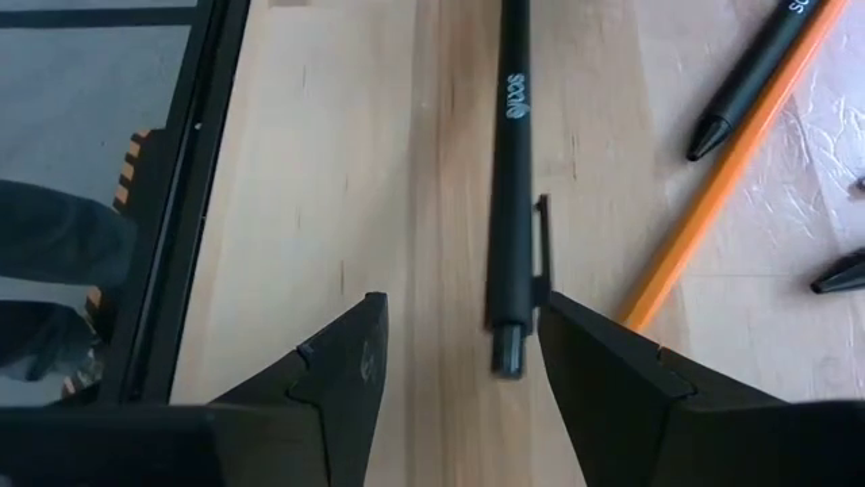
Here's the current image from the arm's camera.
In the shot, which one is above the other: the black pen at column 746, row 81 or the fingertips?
the black pen at column 746, row 81
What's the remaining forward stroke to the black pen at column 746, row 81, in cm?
approximately 4.9 cm
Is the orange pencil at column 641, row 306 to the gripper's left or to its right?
right
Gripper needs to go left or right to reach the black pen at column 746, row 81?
right
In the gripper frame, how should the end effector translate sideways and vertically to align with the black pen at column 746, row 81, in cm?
right 8.7 cm and up 5.5 cm
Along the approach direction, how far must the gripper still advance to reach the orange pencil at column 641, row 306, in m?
approximately 0.008 m
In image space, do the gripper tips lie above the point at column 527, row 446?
yes
